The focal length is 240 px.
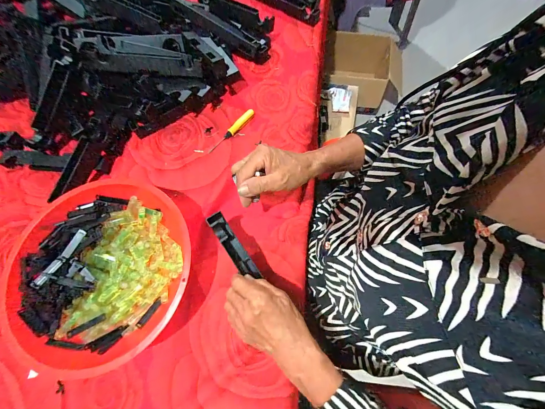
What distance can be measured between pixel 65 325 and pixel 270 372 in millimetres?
282

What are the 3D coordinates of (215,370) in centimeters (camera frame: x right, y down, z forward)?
(-7.7, 22.6, 33.1)

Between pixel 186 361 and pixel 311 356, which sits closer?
pixel 311 356

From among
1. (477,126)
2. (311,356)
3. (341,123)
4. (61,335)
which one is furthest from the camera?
(341,123)

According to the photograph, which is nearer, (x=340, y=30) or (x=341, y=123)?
(x=341, y=123)

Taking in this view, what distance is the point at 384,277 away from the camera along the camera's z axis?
220 millimetres

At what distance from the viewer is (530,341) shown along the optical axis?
0.136 meters

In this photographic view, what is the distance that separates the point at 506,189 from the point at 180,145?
1.527 ft

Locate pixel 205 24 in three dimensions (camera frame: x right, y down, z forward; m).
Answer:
(-0.139, -0.375, 0.505)

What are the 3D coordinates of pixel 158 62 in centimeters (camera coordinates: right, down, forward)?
(-20.9, -26.2, 44.7)

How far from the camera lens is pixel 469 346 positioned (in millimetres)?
163

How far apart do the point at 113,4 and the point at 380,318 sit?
680mm

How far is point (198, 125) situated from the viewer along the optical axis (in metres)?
0.492

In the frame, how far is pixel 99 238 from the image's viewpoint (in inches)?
14.24

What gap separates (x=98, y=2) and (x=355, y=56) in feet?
3.613

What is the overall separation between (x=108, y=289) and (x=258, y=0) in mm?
709

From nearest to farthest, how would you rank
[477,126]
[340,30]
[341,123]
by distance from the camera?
1. [477,126]
2. [341,123]
3. [340,30]

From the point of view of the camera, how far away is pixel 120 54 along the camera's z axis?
44.1 cm

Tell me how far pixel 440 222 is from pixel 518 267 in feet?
0.172

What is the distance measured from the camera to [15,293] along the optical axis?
32.0 centimetres

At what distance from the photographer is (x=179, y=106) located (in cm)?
47.1

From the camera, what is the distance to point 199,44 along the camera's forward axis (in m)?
0.477

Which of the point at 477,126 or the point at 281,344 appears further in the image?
the point at 281,344
